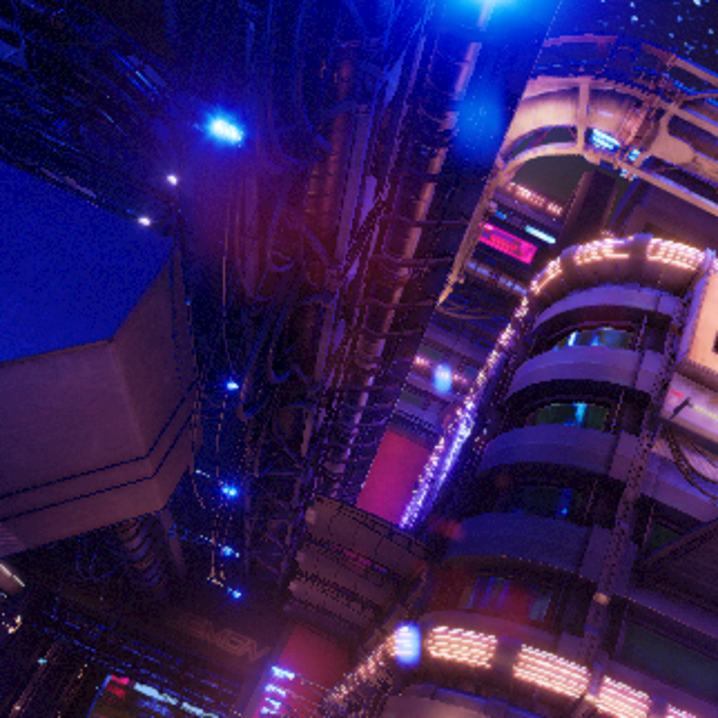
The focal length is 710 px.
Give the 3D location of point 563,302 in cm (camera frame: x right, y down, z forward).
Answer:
(676, -175, 2367)

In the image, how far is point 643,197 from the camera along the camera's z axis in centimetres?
2829

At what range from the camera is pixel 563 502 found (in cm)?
1889

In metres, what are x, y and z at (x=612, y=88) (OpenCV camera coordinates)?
(7.14, -7.34, 21.04)

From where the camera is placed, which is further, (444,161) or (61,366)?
(444,161)

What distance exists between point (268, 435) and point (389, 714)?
1010 centimetres

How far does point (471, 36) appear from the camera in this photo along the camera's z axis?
47.2ft

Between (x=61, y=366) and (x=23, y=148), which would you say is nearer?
(x=61, y=366)

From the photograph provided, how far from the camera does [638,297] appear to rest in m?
22.0

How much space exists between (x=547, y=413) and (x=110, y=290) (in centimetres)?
1268

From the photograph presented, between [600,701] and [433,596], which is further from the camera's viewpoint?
[433,596]

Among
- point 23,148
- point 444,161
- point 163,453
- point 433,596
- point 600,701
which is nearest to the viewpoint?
point 600,701

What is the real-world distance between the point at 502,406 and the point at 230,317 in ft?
37.7

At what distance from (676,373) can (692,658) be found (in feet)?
25.3

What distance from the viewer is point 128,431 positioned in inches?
718

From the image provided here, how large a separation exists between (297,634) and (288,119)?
30900mm

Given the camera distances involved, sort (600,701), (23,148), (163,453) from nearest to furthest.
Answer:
(600,701) < (163,453) < (23,148)

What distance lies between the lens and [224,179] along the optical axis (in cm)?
2289

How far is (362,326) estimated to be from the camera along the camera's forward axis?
23.3 m

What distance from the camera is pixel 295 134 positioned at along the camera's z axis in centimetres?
1284

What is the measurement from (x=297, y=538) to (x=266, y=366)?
2320 cm

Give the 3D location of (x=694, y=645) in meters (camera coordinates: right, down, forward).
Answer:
(8.72, 7.39, 16.79)

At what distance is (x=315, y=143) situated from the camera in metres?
12.1
